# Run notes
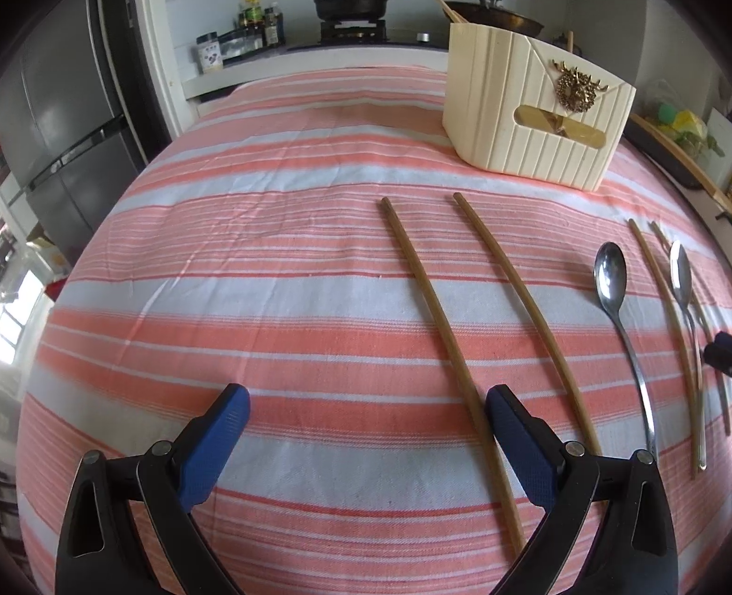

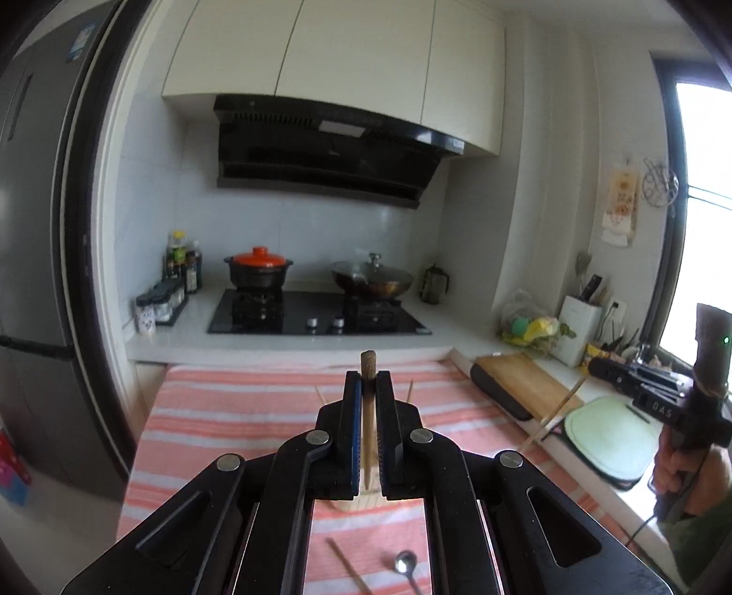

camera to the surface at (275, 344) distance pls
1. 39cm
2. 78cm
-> 2. 78cm
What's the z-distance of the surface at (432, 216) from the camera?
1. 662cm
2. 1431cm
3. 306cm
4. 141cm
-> 4. 141cm
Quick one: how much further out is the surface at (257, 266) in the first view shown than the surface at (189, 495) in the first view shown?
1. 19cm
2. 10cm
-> 2. 10cm
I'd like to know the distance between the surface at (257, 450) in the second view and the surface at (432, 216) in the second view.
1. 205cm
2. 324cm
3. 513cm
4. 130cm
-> 4. 130cm
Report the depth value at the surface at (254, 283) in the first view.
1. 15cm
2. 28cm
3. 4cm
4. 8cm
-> 1. 15cm
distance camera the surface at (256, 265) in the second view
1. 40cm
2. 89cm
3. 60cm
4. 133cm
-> 2. 89cm
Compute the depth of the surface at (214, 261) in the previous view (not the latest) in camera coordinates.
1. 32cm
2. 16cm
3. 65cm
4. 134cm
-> 2. 16cm
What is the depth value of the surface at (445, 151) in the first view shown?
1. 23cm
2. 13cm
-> 1. 23cm
